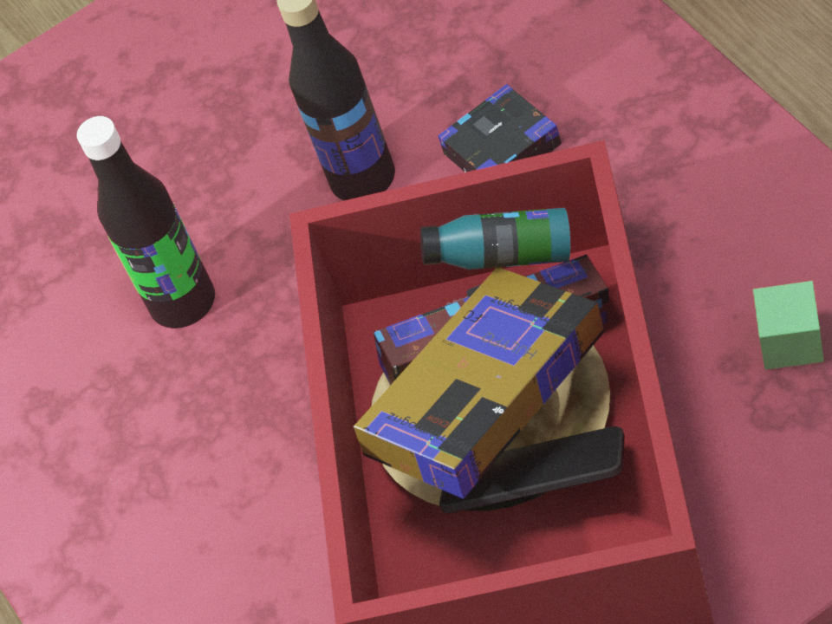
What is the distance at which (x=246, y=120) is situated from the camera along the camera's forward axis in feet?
6.885

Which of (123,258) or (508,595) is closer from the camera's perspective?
(508,595)

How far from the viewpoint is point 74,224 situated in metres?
2.072

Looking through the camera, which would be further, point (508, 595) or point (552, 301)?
point (552, 301)

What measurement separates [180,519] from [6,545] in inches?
5.82

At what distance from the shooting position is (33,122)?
215.5 centimetres

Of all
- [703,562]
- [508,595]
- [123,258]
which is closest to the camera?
[508,595]

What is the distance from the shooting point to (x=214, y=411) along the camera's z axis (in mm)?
1920

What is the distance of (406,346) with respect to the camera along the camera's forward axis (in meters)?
1.819

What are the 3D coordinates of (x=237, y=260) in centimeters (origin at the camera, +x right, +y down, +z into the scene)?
(-15.5, -4.5, 200.7)

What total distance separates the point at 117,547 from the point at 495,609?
14.43 inches

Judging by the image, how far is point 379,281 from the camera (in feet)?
6.330

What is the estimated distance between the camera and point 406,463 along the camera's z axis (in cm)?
171.7

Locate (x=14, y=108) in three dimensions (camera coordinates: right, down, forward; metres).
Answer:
(-0.377, -0.191, 2.170)

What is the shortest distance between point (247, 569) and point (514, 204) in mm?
362

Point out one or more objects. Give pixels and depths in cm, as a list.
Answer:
- bottle (146,230): 187.2 cm

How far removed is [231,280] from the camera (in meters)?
1.996

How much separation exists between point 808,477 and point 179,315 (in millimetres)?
552
